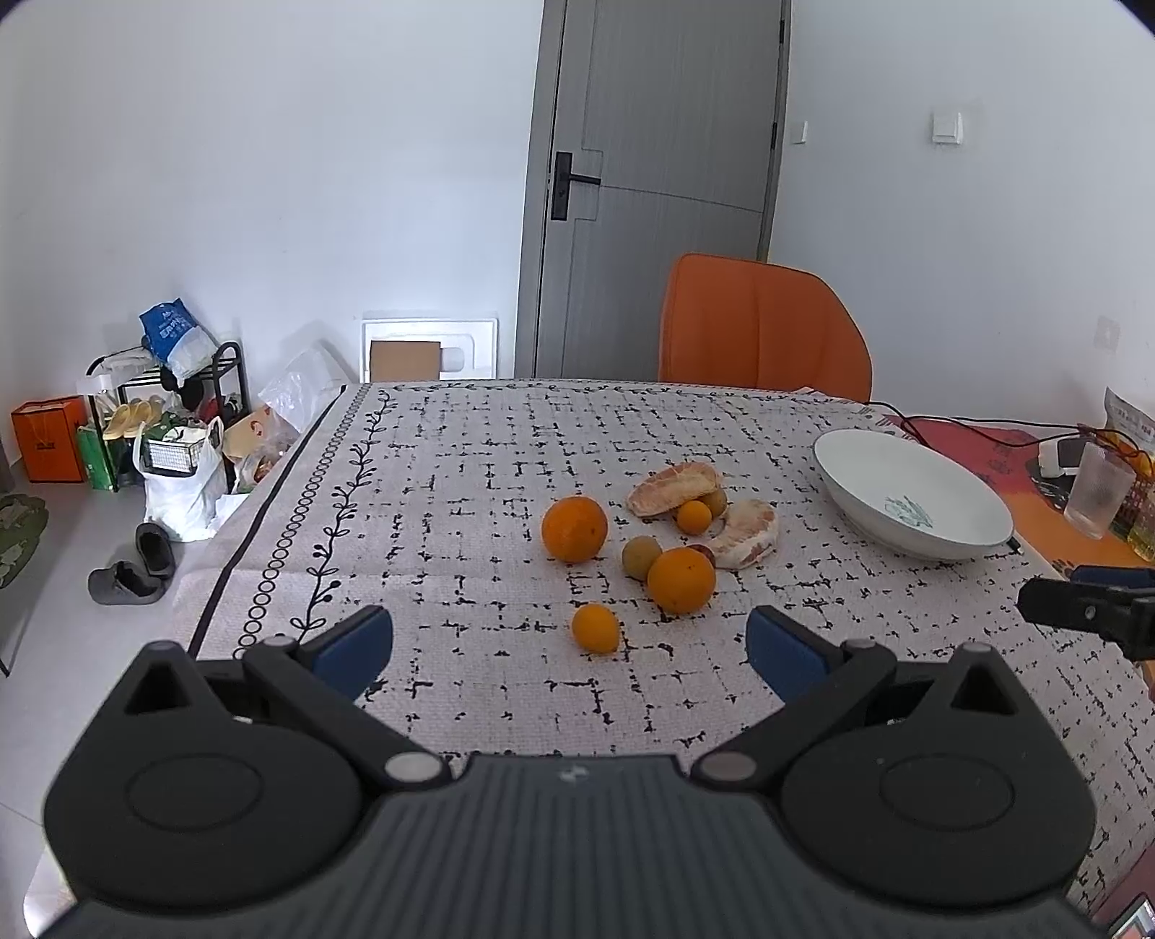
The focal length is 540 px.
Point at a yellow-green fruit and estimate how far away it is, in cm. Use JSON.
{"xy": [639, 552], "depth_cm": 32.2}
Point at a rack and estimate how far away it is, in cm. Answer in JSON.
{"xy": [226, 360], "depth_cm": 155.6}
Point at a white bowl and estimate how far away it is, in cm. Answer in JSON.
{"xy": [908, 497], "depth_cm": 44.6}
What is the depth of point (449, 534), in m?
0.34
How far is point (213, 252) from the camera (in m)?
1.43
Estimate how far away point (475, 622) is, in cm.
28.2
